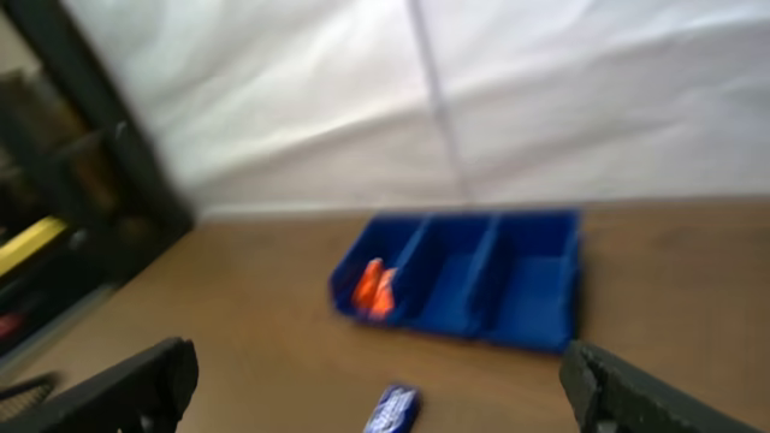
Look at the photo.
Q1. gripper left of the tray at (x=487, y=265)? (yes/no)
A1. Yes

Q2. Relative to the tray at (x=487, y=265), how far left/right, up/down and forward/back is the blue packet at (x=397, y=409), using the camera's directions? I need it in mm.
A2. Left 104 mm, down 142 mm, back 49 mm

